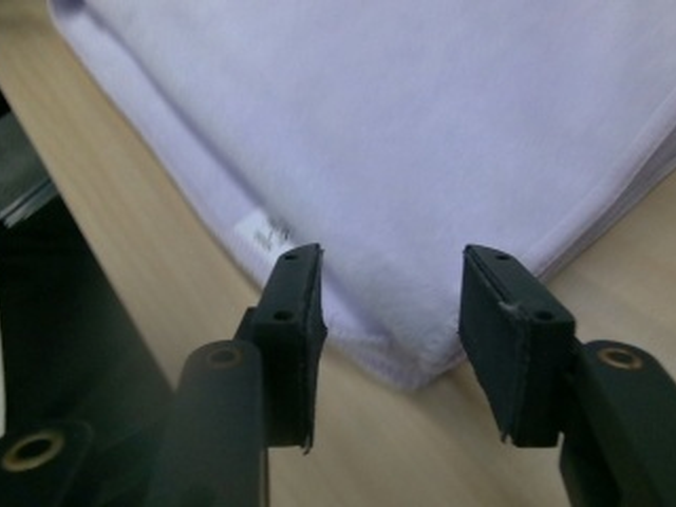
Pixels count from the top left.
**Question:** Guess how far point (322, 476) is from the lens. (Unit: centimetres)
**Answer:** It's roughly 13.2cm from the lens.

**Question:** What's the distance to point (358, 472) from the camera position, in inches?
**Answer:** Depth: 5.1in.

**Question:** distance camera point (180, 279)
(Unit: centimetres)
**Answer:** Somewhere near 18.2cm.

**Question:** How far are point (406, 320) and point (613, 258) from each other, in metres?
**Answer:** About 0.067m apart.

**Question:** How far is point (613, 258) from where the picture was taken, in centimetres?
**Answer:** That's 13.8cm.

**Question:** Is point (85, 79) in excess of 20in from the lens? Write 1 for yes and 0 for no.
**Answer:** 0

